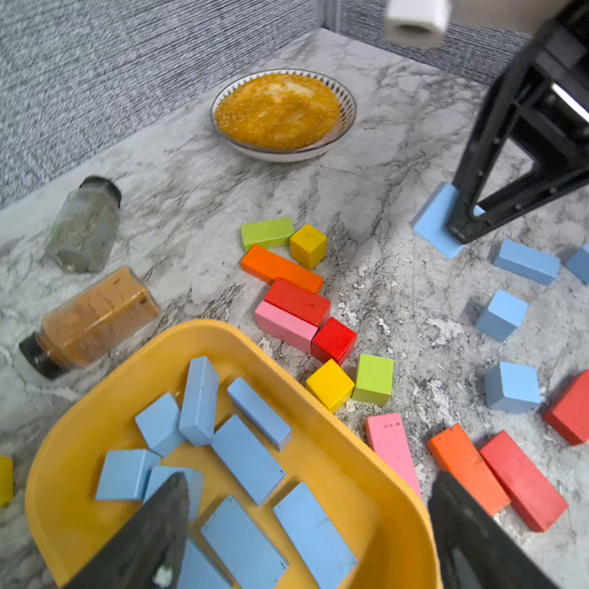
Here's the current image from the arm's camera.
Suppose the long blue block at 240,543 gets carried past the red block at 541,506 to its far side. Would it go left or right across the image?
right
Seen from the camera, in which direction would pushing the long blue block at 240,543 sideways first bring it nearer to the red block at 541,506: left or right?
right
